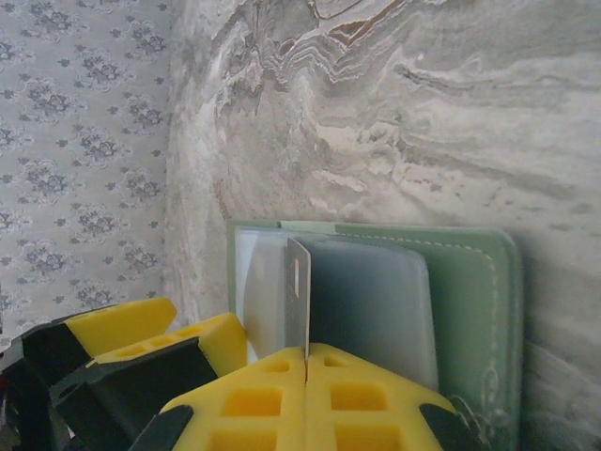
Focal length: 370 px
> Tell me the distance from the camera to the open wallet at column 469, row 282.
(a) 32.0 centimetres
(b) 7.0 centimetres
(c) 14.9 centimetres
(b) 7.0 centimetres
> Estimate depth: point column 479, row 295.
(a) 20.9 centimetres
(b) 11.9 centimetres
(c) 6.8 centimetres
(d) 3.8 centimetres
(c) 6.8 centimetres
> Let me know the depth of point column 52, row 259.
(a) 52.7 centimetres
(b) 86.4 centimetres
(a) 52.7 centimetres
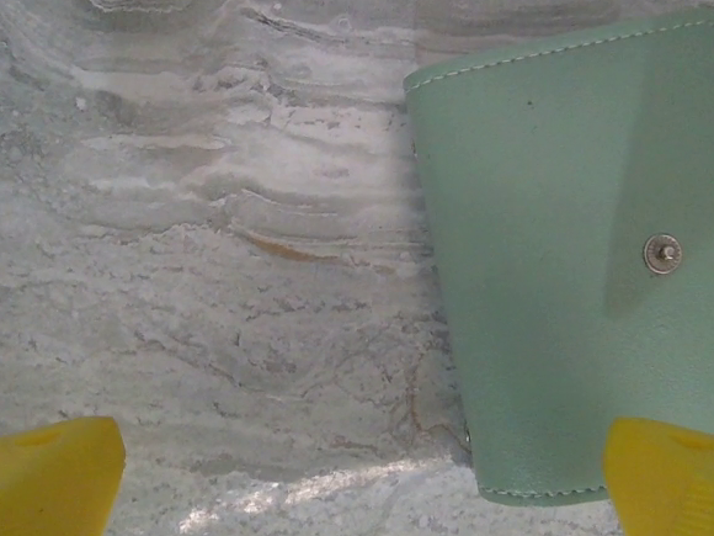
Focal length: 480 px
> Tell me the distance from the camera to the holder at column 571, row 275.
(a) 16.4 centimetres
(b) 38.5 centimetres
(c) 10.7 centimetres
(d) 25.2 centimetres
(c) 10.7 centimetres
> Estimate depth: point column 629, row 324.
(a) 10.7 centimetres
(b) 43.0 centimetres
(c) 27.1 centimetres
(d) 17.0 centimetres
(a) 10.7 centimetres
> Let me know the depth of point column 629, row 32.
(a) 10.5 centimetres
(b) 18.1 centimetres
(a) 10.5 centimetres
